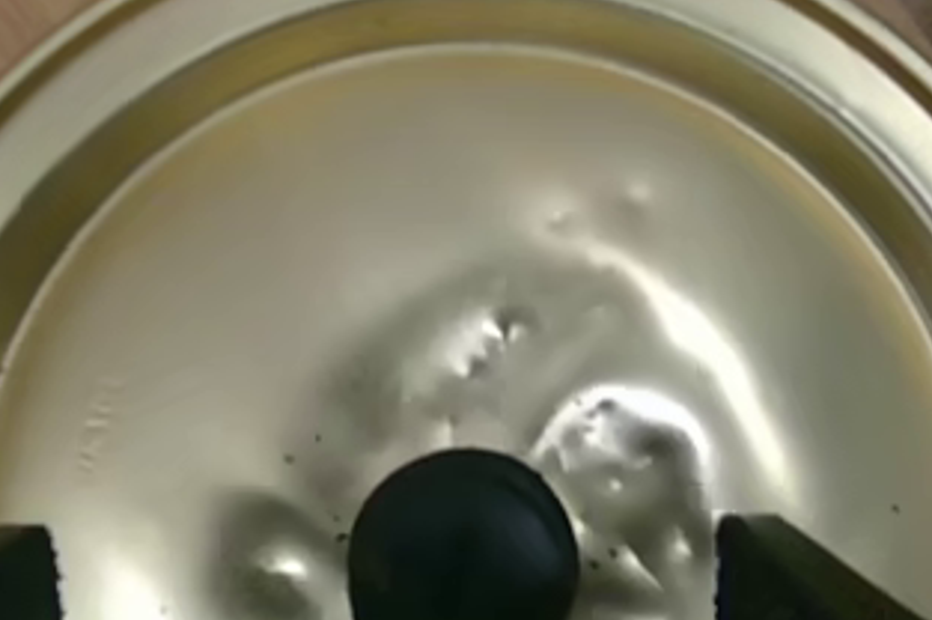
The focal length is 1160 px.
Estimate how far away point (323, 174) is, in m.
0.155
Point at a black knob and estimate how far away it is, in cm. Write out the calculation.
Position in the image: (463, 573)
Edges: (346, 573), (579, 573)
Size in the image = 579 − 346 = 233 px
Real size ≈ 2.5 cm
Depth = focal length × real size / size in the image = 1160 × 2.5 / 233 = 12.4 cm
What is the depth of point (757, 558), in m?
0.108
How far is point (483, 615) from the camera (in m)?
0.121
